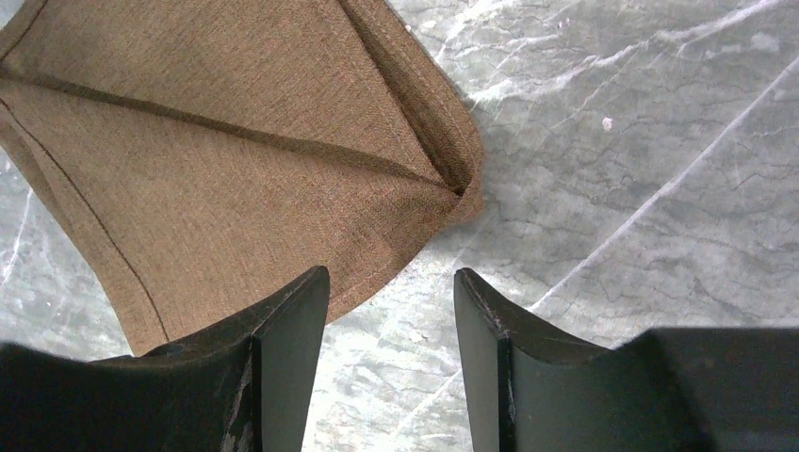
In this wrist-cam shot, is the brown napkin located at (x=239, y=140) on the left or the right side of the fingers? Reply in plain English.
To bring the tool in line with the brown napkin, nudge it left.

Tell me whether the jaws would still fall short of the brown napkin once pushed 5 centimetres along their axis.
yes

